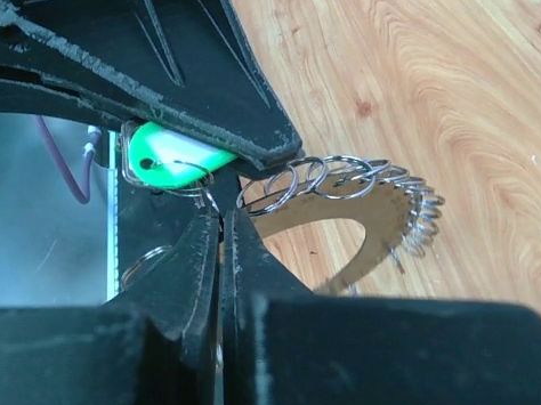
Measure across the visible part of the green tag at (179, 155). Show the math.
True span ~ 1.6 cm
Edge pixels: (167, 189), (187, 137)
Span in pixels = sqrt((187 - 167)**2 + (189 - 137)**2) = 56 px
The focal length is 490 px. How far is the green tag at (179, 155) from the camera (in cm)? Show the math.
Distance = focal length * true span / span in pixels = 490 * 1.6 / 56 = 14.0 cm
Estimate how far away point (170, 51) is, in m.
0.14
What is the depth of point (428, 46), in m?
0.40
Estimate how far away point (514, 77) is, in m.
0.35
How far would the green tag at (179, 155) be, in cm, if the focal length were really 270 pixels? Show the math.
Distance = focal length * true span / span in pixels = 270 * 1.6 / 56 = 7.7 cm
